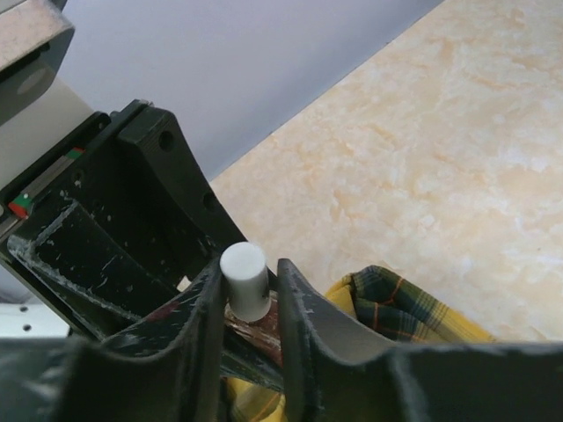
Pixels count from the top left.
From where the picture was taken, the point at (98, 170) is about 132 mm away.
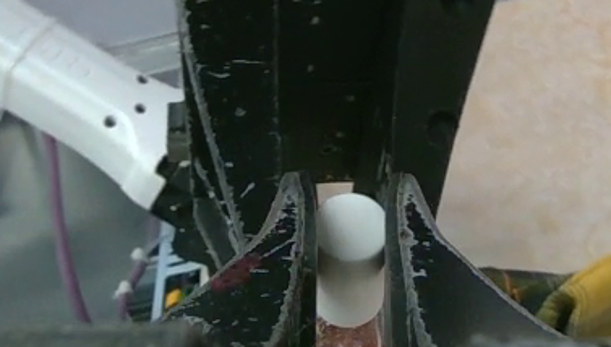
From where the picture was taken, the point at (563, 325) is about 380 mm away.
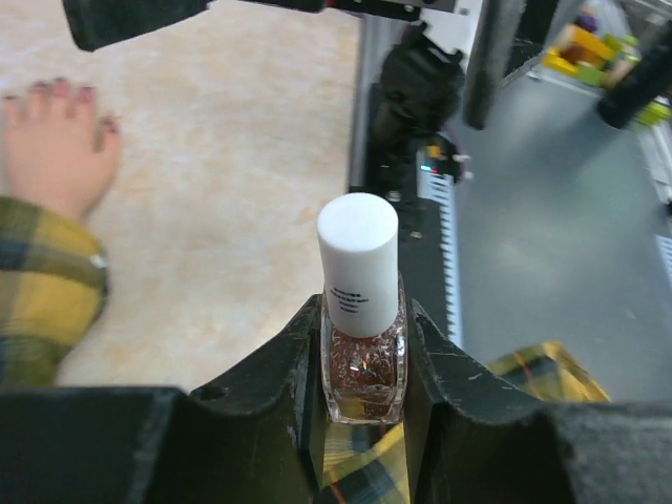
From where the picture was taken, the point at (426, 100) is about 440 mm away.
